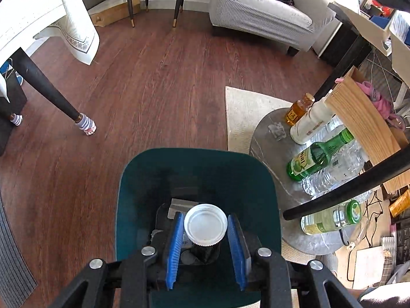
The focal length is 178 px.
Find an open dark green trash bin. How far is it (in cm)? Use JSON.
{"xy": [137, 178], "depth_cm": 26.5}
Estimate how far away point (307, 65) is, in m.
0.969
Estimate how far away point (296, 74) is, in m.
0.877
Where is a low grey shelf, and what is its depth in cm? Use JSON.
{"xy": [268, 142], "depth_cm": 46.3}
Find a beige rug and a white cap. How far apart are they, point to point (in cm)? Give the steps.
Beige rug: at (241, 110), depth ≈ 65.9 cm
White cap: at (205, 223), depth ≈ 12.3 cm
Difference across the image ≈ 31.2 cm
Depth difference = 65.9 − 12.3 = 53.6 cm
Total distance = √(difference across the image² + depth difference²) = √(31.2² + 53.6²) = 62.0 cm
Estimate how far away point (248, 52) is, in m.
0.855
